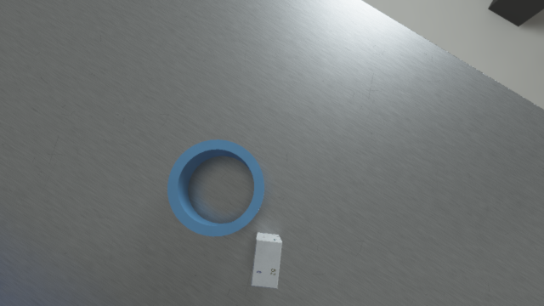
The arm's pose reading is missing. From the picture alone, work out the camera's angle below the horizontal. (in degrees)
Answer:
81
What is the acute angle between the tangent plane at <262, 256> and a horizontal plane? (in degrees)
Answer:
0
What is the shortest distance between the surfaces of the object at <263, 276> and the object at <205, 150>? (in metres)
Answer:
0.015
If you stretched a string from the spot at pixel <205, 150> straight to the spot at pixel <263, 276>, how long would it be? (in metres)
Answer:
0.134
